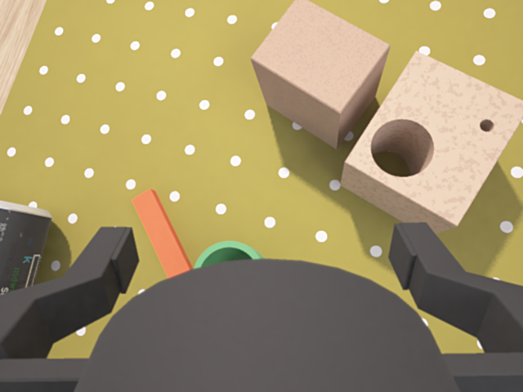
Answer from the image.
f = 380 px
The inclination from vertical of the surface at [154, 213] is 90 deg.
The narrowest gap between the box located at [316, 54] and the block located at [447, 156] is 1.4 centimeters.
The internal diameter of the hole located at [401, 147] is 3.5 centimeters.
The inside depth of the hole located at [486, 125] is 1.2 centimeters.
